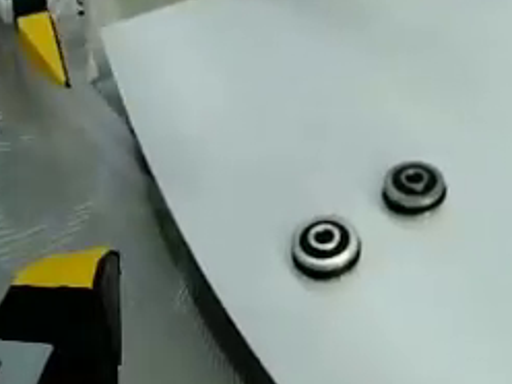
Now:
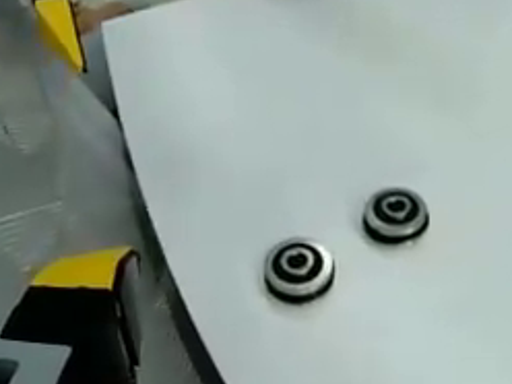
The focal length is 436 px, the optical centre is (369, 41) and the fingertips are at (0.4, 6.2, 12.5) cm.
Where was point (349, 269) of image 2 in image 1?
[374, 243]
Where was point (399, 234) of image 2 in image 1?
[419, 205]
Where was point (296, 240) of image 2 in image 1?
[321, 217]
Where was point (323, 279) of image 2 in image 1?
[350, 254]
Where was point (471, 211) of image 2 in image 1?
[485, 182]
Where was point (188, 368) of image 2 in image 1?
[217, 356]
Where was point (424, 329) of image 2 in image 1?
[451, 296]
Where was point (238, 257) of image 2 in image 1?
[265, 237]
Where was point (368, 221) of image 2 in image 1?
[388, 195]
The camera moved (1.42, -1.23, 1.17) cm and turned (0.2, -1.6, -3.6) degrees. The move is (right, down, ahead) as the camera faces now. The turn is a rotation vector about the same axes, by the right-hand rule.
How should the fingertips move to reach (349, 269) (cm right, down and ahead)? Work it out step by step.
In image 1: (374, 243)
Lens distortion: significant, but it mostly cancels in the depth
Corrected for the turn = (374, 243) rotated by (-0.2, 1.6, 3.6) degrees = (373, 245)
Disparity in x = 373 − 349 = 24 px
Pixels from centre = 373 − 369 = 4 px
Depth = (focal length × move right − pixels from centre × move ahead) ÷ disparity = (436 × 1.42 − 4 × 1.17) ÷ 24 = (619.12 − 4.68) ÷ 24 = 614.44 ÷ 24 = 25.6 cm
Right of the camera ≈ -1.3 cm
Down from the camera ≈ 14.8 cm
From the fingertips = (right, down, depth) − fingertips = (-1.3, 14.8, 25.6) − (0.4, 6.2, 12.5) = (-1.7, 8.6, 13.1) cm
Between the fingers? no
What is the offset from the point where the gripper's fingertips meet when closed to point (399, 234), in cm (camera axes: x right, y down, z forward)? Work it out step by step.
In image 1: (419, 205)
Lens distortion: too large to triangulate
Estimated depth ≈ 26.2 cm
Right of the camera ≈ 1.9 cm
Down from the camera ≈ 12.5 cm
From the fingertips = (right, down, depth) − fingertips = (1.9, 12.5, 26.2) − (0.4, 6.2, 12.5) = (1.5, 6.3, 13.7) cm
Between the fingers? no
